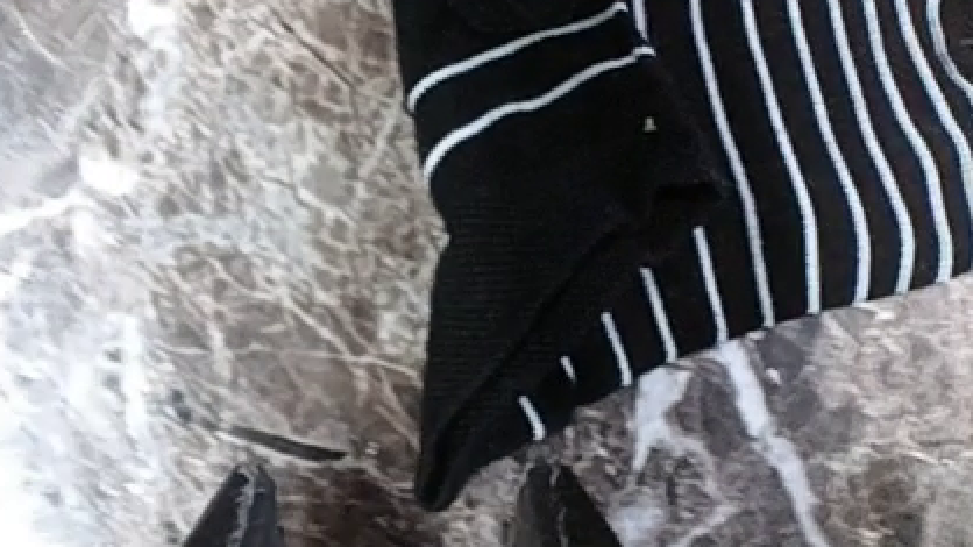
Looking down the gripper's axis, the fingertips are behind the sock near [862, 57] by 0.079 meters.
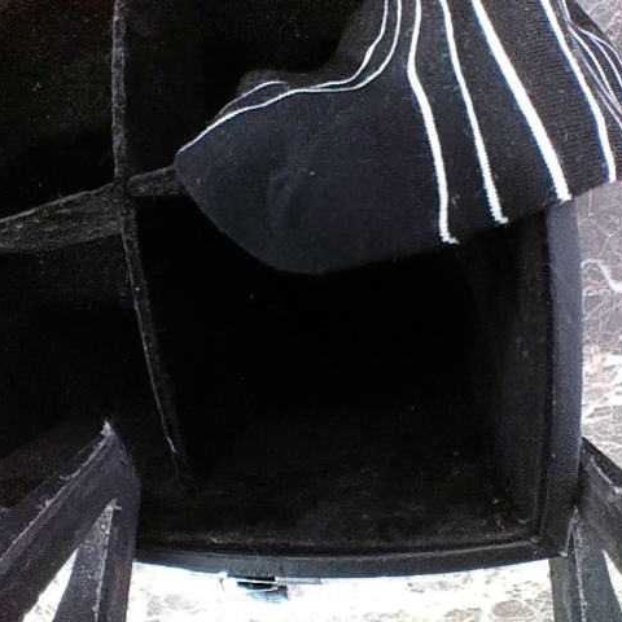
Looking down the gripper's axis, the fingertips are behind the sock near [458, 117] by 0.020 meters.
